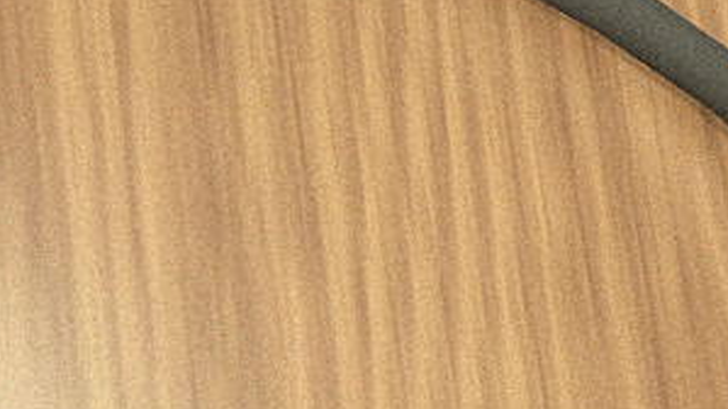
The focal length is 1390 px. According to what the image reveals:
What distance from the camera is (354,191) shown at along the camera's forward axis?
14.0cm

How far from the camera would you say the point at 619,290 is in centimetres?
14.8

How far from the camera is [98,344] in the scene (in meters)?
0.127

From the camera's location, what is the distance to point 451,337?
0.140m

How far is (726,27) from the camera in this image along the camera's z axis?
162 mm

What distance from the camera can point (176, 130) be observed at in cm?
13.5

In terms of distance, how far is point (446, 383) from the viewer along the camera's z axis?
13.9 centimetres

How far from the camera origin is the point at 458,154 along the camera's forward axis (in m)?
0.145

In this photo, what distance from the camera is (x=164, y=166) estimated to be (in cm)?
13.4
